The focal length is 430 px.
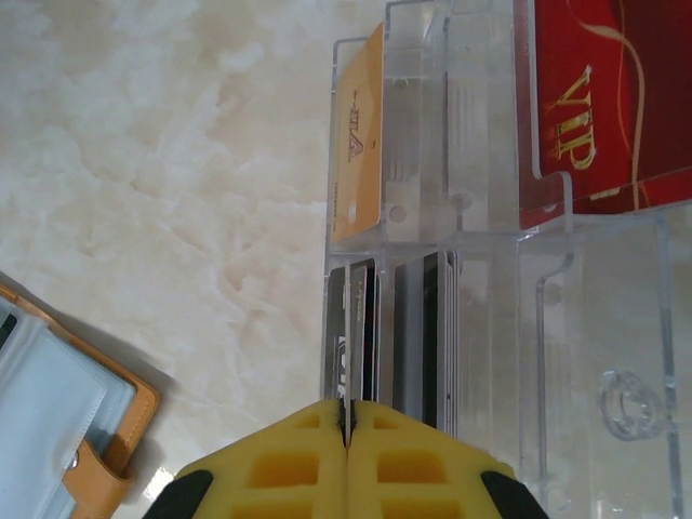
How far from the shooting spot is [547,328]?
0.647 feet

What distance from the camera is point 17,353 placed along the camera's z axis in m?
0.21

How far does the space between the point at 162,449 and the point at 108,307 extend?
7.8cm

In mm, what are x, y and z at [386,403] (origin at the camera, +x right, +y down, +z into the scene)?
(14, 50, 151)

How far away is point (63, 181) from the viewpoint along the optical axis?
23.7 cm

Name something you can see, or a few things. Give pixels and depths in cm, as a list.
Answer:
- matte golden-orange card (359, 142): 18.5 cm
- glossy red card (606, 97): 11.4 cm

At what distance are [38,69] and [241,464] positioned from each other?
28.6cm

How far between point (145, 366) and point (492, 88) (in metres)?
0.23

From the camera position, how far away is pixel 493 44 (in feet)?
0.71

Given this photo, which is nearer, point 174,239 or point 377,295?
point 377,295

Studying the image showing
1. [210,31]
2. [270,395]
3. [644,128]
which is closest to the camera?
[644,128]

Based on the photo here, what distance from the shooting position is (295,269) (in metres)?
0.21

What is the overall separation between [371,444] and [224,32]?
24.1cm

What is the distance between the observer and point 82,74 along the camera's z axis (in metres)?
0.24

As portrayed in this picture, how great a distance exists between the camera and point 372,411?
84mm

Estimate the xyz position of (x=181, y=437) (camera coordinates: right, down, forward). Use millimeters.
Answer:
(-82, 86, 210)

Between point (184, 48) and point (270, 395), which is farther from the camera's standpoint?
point (184, 48)

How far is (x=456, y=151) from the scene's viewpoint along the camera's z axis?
0.21 meters
